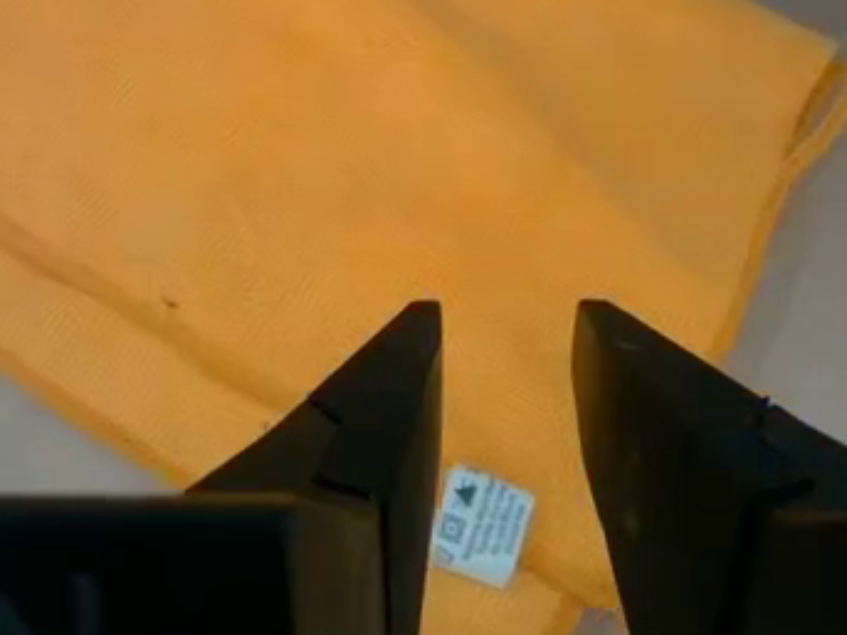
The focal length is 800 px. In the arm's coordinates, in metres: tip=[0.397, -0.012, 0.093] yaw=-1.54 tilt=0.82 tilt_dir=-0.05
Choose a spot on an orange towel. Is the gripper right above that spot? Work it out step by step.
Orange towel: at (179, 80)
Going straight down, the gripper lands at: (445, 460)
Gap right in the picture ≈ -0.075 m
Gap up in the picture ≈ 0.104 m
Picture right, in the arm's axes = (cos(yaw), sin(yaw)) = (cos(-1.54), sin(-1.54)) = (0.031, -1.000)
Picture up, in the arm's axes = (-sin(yaw), cos(yaw)) = (1.000, 0.031)
Move = gap right × picture right + gap up × picture up = -0.075 × (0.031, -1.000) + 0.104 × (1.000, 0.031) = (0.102, 0.078) m
Target = tip + move = (0.397, -0.012) + (0.102, 0.078) = (0.499, 0.066) m
Distance to move = √(0.102² + 0.078²) = 0.128 m
Lined up (within 0.02 m)? 0.128 ≥ 0.02, so no
